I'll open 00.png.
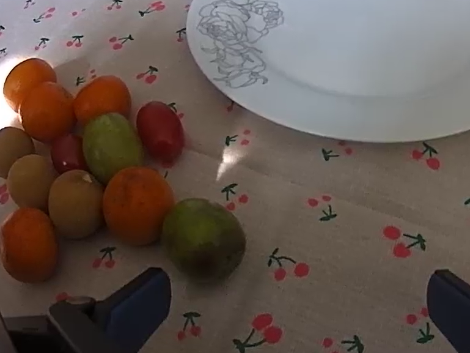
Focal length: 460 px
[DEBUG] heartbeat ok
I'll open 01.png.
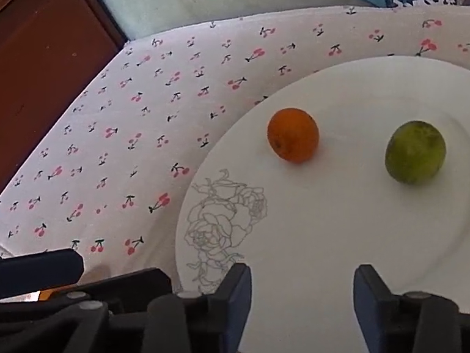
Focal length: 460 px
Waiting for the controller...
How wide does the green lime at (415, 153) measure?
3.1 centimeters
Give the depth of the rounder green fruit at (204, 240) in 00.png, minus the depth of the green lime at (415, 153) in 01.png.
-6.4 centimeters
